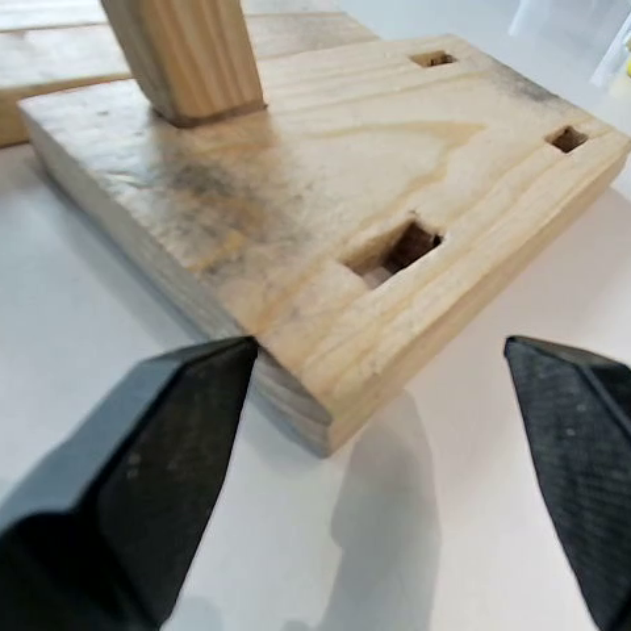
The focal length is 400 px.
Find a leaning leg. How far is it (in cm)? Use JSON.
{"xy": [186, 59], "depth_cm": 11.4}
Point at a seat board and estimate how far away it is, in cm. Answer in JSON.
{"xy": [376, 158], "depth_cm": 14.2}
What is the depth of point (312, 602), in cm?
8.7
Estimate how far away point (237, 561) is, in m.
0.088
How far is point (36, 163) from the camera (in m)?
0.138
